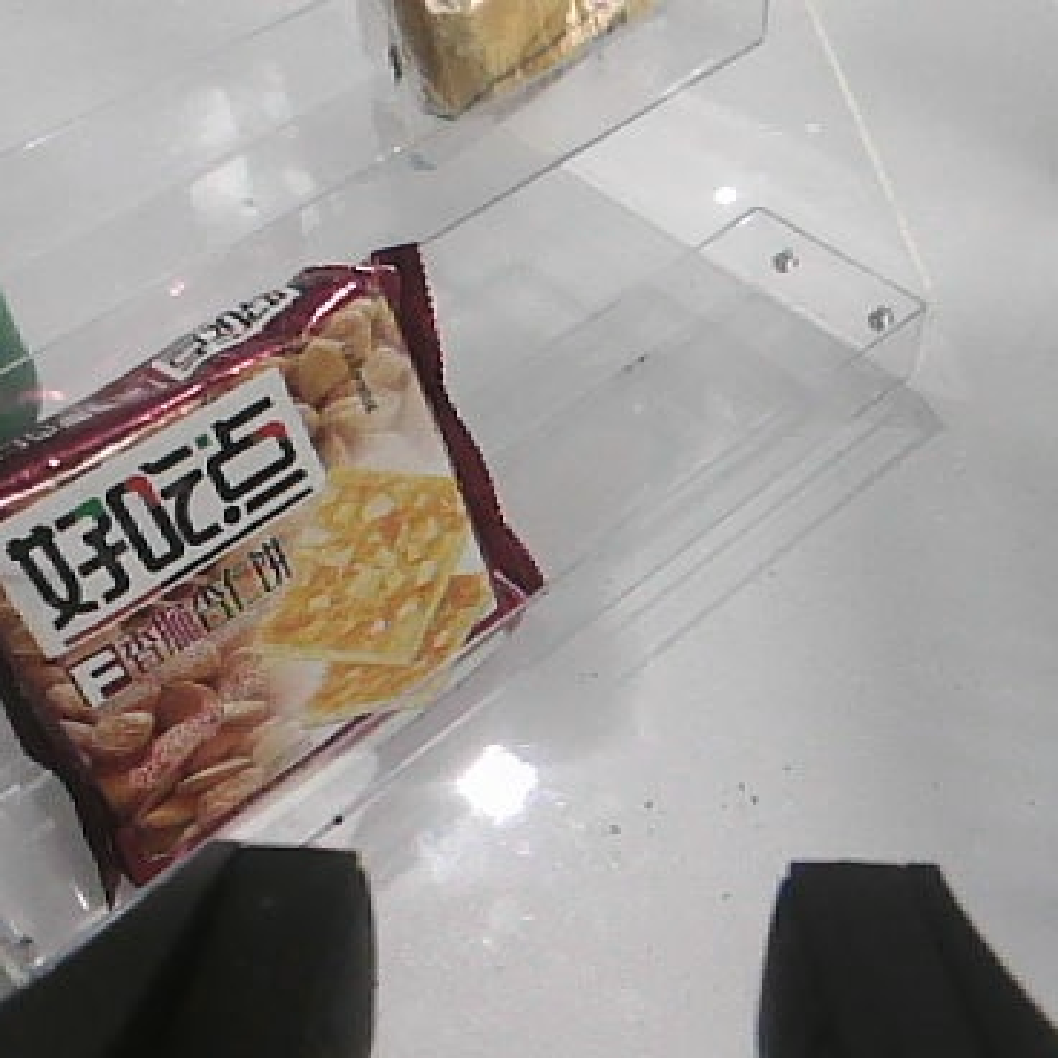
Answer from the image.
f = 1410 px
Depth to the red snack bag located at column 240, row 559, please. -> It's 34.6 centimetres away.
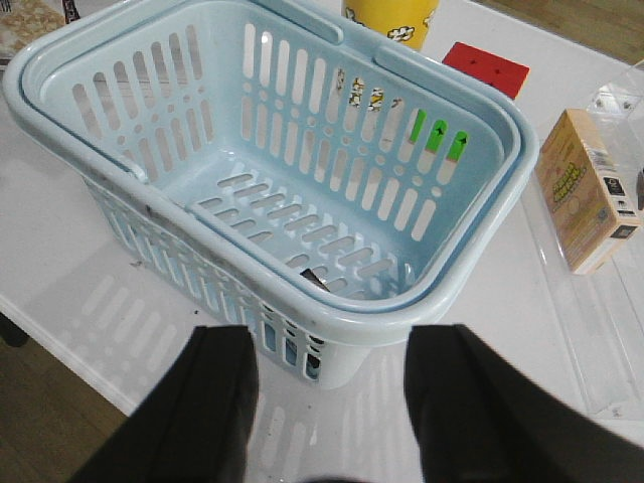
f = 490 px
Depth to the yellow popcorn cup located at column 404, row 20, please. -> It's 51.6 centimetres away.
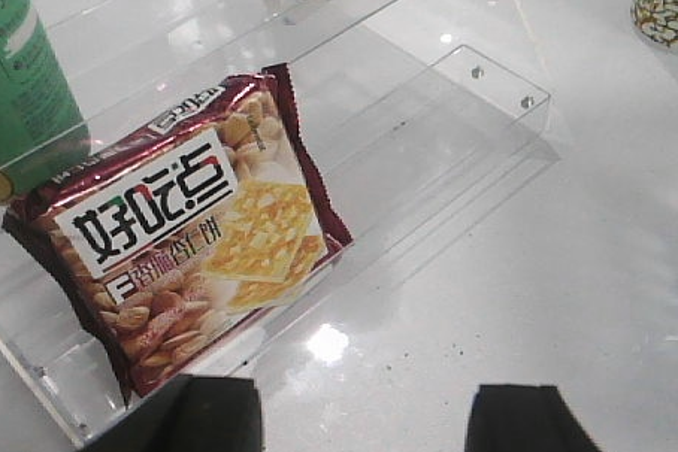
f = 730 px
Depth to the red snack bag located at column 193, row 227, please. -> It's 34.6 centimetres away.
